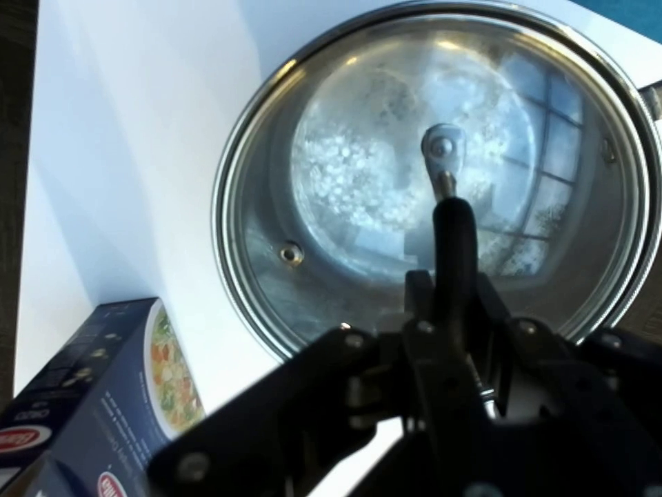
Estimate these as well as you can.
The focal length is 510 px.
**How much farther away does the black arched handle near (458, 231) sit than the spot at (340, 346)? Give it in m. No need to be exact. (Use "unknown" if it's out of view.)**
About 0.04 m.

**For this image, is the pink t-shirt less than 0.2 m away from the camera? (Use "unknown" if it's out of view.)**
unknown

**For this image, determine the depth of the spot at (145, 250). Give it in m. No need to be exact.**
About 0.32 m.

